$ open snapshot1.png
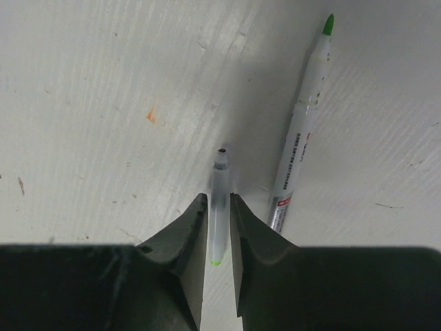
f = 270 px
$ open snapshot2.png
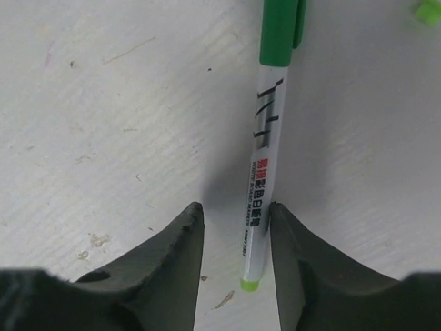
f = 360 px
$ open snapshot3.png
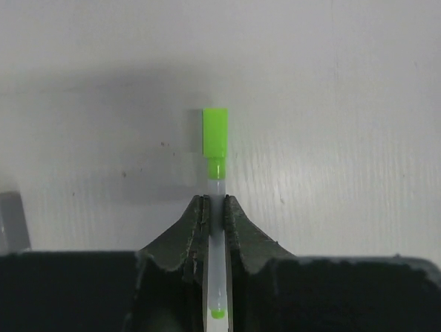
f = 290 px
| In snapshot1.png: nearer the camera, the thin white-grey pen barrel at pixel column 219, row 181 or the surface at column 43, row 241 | the thin white-grey pen barrel at pixel column 219, row 181 |
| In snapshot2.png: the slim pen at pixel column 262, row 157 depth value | 13.4cm |
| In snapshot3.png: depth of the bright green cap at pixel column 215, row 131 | 14.3cm |
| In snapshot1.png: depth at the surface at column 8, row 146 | 16.9cm |
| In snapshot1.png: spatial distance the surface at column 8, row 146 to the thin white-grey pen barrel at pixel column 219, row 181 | 13.8cm |
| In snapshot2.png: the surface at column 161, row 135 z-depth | 14.6cm |
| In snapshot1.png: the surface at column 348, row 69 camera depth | 11.2cm |
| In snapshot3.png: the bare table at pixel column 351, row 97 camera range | 17.0cm |
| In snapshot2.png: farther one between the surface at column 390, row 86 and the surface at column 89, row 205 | the surface at column 89, row 205 |
